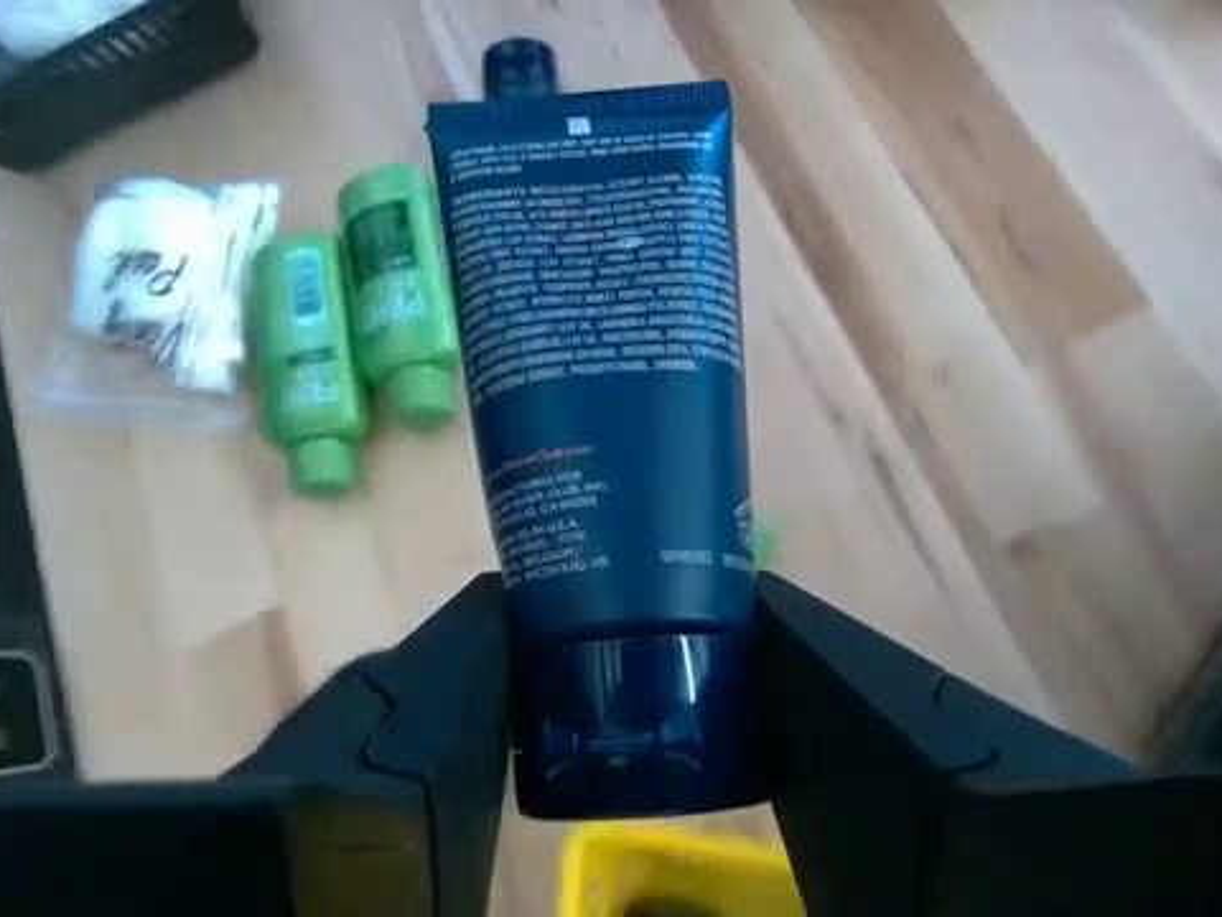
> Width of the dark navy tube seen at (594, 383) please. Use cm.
3.1 centimetres
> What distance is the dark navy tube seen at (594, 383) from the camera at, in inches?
3.7 inches
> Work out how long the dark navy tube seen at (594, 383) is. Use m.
0.082 metres
